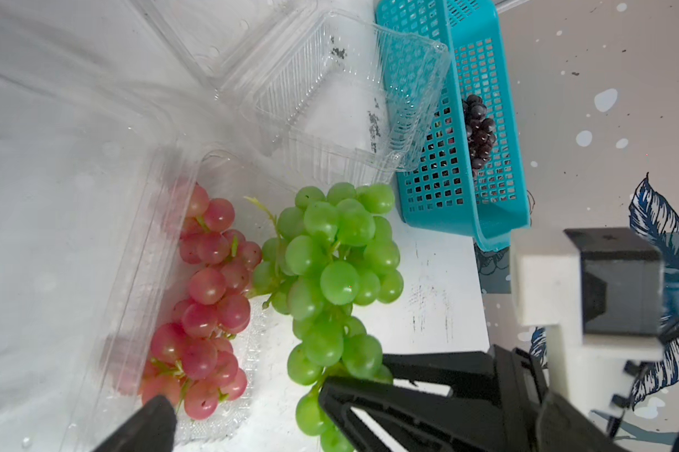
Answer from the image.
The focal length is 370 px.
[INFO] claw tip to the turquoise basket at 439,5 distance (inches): 16.3
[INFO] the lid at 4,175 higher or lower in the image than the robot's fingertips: higher
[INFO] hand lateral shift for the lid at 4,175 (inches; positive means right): -6.5
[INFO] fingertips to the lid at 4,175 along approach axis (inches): 3.9
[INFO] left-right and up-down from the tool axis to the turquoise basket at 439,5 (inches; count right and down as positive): 3.7, -3.2
